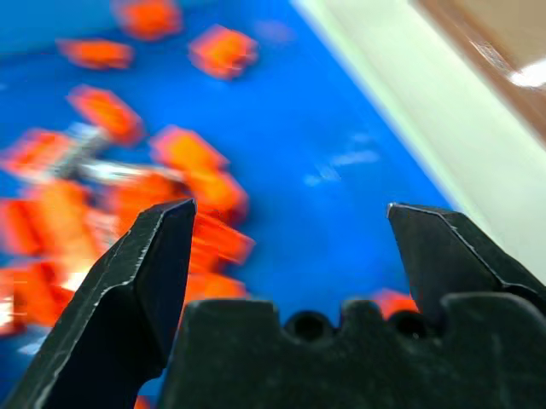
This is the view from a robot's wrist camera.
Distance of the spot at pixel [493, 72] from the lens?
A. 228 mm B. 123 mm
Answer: A.
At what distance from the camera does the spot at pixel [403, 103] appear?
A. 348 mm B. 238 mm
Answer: B.
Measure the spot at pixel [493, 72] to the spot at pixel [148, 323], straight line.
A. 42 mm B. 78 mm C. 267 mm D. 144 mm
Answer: C.
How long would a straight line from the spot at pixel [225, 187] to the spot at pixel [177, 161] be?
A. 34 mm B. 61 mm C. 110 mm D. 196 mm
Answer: A.
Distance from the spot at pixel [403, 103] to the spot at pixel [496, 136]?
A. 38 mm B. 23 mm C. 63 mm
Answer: C.
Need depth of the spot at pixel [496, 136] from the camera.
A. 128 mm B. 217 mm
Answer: B.
